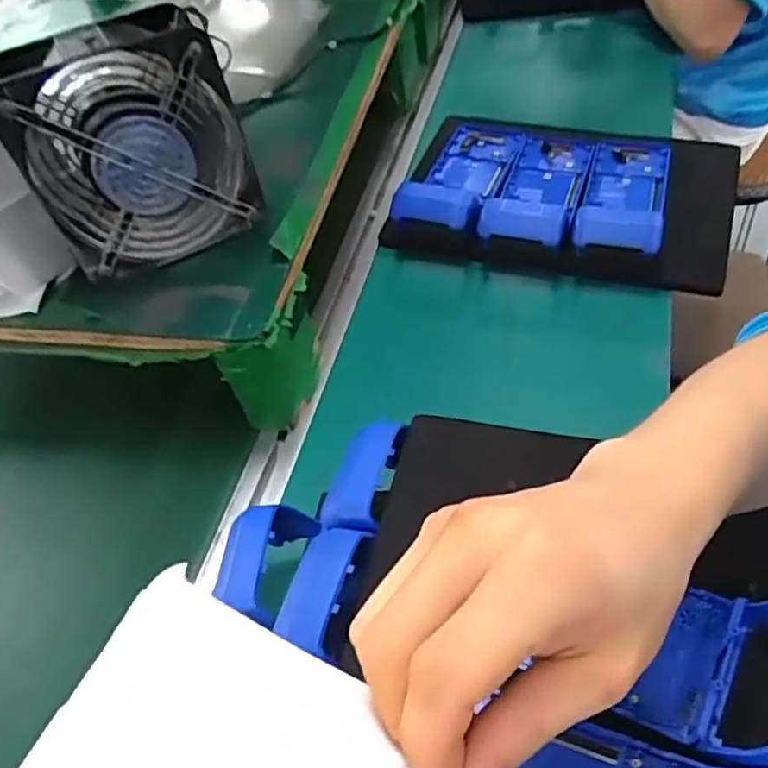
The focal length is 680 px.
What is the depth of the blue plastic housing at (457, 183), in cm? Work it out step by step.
Endpoints: (391, 218), (523, 136)
Physical size: about 16.7 cm
Size in the image = sqrt((523 - 391)^2 + (218 - 136)^2) = 155 px
Distance from the camera = focal length * physical size / size in the image = 680 * 16.7 / 155 = 73.3 cm
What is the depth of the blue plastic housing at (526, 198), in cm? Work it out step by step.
Endpoints: (550, 140), (516, 240)
Physical size: about 11.1 cm
Size in the image = sqrt((550 - 516)^2 + (240 - 140)^2) = 106 px
Distance from the camera = focal length * physical size / size in the image = 680 * 11.1 / 106 = 71.2 cm
